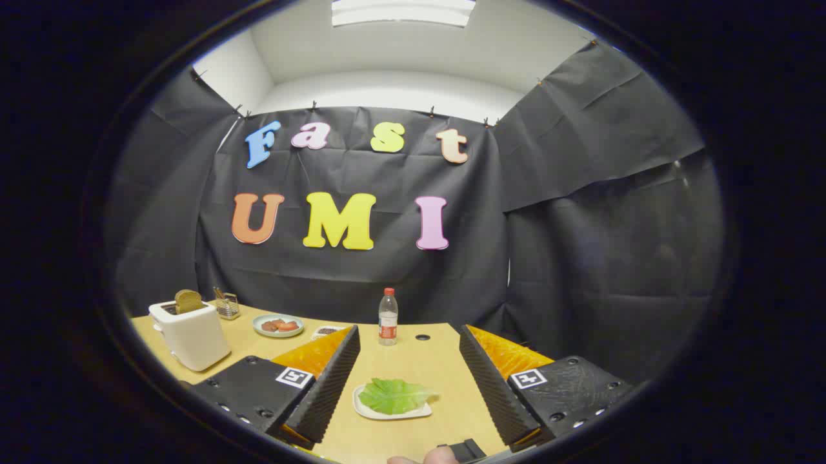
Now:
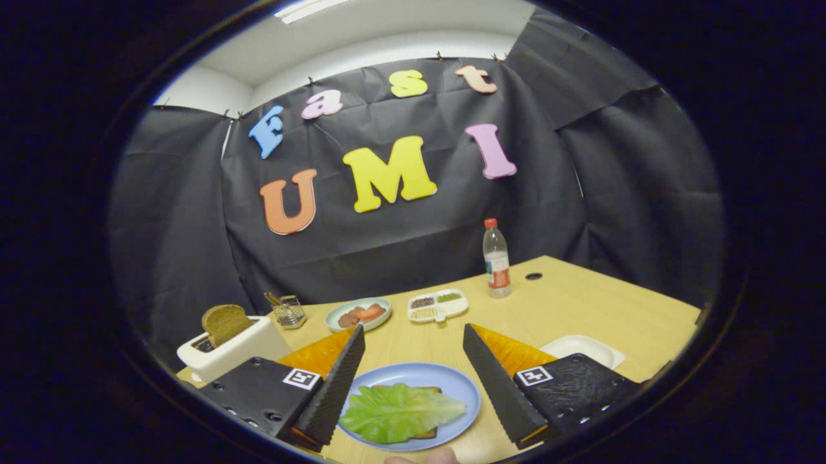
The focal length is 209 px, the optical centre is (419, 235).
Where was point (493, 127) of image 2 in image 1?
[442, 202]
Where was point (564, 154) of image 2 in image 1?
[504, 235]
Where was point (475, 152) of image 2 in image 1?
[417, 222]
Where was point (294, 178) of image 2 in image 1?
[265, 197]
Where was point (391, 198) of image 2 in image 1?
[334, 243]
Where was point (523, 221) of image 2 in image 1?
[439, 288]
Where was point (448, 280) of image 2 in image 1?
[355, 320]
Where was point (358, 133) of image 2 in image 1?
[327, 177]
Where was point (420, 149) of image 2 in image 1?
[370, 208]
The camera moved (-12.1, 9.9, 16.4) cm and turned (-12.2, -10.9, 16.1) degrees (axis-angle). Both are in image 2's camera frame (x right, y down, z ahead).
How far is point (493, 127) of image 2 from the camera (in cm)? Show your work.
Match in image 1: (442, 202)
Lens distortion: too large to triangulate
Depth by eye ≈ 82.3 cm
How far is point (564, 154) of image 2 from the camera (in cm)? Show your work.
Match in image 1: (504, 235)
Lens distortion: too large to triangulate
Depth by eye ≈ 77.3 cm
